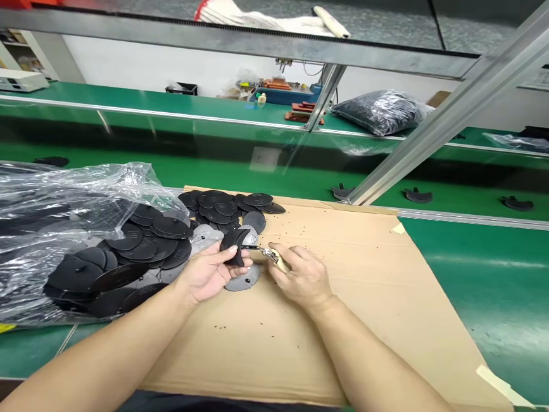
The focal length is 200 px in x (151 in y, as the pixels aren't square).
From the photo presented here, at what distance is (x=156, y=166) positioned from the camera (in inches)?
101.65

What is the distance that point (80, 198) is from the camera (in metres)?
0.251

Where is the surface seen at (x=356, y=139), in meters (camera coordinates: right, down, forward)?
(0.411, -0.454, 1.096)

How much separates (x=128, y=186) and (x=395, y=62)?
0.445 m

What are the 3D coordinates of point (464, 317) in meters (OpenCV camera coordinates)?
(0.328, 0.260, 0.428)

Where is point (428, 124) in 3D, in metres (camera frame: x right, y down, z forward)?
(0.243, -0.175, 0.363)

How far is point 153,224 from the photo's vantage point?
33.4 centimetres

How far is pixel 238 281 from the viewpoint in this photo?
13.58 inches

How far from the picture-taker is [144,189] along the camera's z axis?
35.8cm

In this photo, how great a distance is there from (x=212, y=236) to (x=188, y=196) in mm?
153

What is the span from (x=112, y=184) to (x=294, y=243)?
1.227ft

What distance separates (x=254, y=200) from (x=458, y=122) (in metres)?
0.383

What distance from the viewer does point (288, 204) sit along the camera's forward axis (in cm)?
51.6

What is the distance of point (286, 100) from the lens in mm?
1283

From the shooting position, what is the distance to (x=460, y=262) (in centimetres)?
52.3

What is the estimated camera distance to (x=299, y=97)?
1277 millimetres
